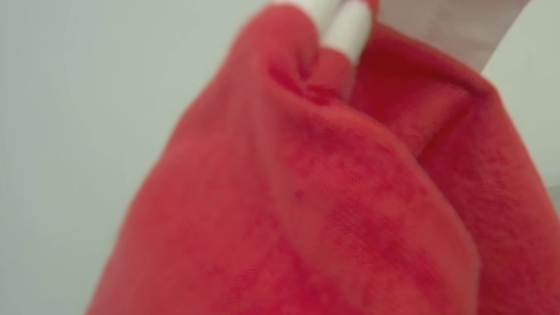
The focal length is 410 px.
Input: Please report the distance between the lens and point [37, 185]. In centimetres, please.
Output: 63.6 cm
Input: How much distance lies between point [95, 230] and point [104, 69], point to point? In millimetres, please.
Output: 239 mm
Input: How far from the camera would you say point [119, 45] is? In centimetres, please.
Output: 55.7 cm
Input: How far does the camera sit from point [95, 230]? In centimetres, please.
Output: 66.1 cm
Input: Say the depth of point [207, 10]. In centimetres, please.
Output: 53.4 cm
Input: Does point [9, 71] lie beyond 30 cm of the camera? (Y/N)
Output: Y
